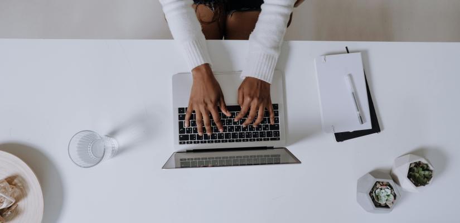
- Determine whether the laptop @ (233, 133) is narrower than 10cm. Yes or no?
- no
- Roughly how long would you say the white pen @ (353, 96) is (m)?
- 0.143m
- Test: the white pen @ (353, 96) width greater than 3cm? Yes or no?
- no
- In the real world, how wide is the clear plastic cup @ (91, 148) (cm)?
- 9.4cm
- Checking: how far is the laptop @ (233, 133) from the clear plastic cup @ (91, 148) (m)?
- 0.382m
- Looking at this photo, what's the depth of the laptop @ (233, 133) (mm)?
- 804mm
